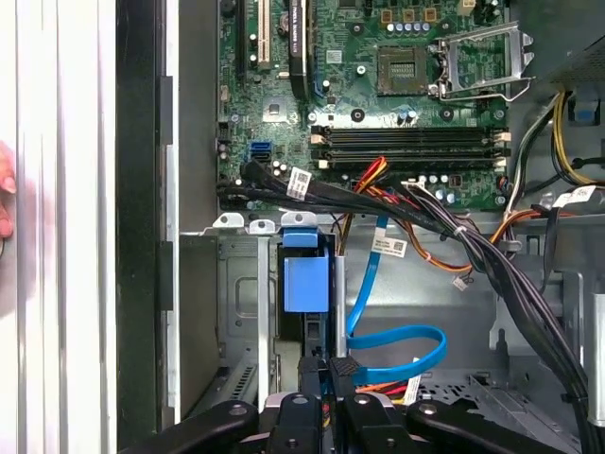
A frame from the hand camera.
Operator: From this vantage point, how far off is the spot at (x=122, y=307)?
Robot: 0.166 m.
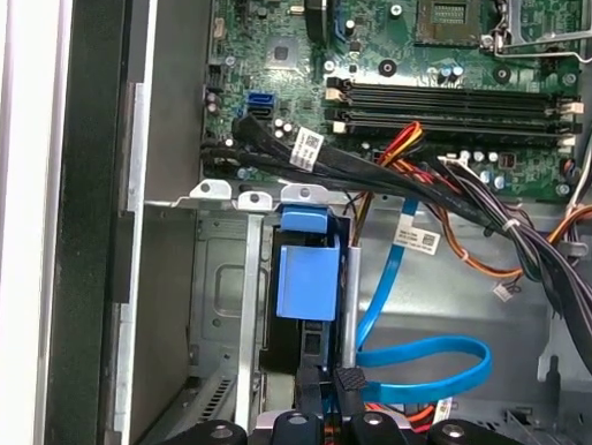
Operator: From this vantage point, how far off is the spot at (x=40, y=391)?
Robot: 0.338 m.
